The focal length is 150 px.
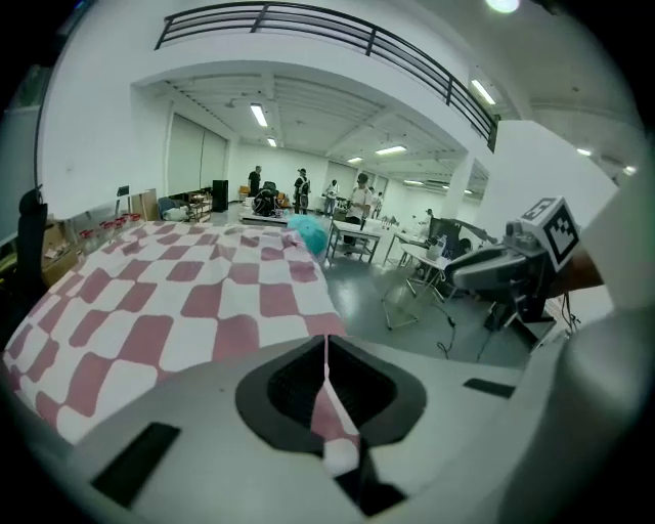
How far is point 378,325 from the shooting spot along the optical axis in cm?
134.1

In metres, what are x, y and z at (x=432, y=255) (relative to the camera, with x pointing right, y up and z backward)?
(0.792, 0.048, -1.022)

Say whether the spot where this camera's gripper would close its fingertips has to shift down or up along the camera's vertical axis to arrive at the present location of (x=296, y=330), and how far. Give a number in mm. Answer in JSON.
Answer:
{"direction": "down", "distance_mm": 51}

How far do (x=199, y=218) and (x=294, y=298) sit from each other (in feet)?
14.710

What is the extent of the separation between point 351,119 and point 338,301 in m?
3.653

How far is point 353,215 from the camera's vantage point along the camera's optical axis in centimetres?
283.5

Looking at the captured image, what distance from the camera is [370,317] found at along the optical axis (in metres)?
1.425

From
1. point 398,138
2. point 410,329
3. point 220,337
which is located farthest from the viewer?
point 398,138

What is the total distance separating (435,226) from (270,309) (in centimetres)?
228.0

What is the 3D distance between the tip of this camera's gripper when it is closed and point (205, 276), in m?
0.306

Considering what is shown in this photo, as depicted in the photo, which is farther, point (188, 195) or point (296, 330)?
point (188, 195)

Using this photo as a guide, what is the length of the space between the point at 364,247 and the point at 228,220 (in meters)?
3.676

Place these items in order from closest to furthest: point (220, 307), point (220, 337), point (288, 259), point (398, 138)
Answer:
1. point (220, 337)
2. point (220, 307)
3. point (288, 259)
4. point (398, 138)

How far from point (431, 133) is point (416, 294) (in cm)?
309.3

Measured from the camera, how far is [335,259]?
8.231 feet

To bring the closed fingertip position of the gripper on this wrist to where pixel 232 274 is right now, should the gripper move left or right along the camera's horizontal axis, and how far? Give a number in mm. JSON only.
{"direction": "left", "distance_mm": 209}

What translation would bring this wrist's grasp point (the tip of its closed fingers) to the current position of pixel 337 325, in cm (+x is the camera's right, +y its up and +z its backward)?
(1.1, -5.5, -13.9)

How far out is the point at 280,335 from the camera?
0.683ft

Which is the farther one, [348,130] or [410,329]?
[348,130]

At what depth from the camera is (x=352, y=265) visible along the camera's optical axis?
241.2cm

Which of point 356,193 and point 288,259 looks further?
point 356,193

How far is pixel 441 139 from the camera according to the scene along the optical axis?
2201 mm

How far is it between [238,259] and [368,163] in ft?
19.199

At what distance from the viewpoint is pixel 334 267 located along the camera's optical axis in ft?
7.345

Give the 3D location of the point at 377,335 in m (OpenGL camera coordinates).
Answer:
(0.446, -0.645, -1.244)

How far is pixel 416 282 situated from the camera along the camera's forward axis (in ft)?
7.146

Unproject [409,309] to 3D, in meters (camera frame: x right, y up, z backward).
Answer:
(0.967, -0.555, -1.619)
